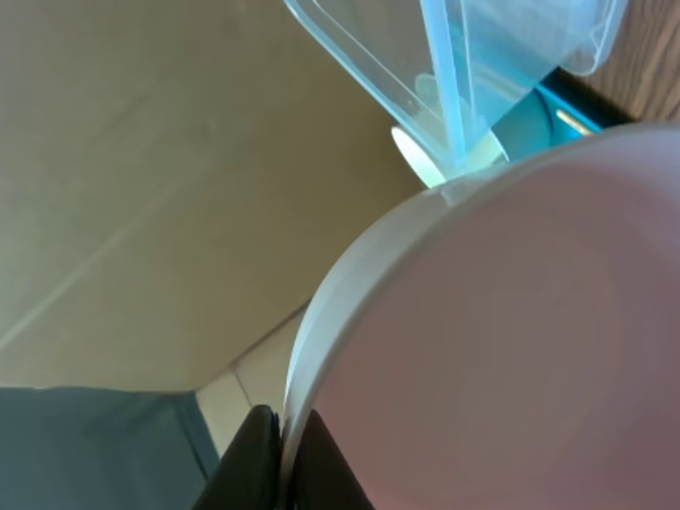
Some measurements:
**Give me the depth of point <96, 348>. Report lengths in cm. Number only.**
84.5

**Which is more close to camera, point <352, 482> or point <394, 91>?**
point <352, 482>

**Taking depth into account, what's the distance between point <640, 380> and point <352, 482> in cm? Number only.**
9.5

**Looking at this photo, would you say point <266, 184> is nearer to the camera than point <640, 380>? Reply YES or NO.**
NO

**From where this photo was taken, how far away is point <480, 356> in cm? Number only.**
12.9

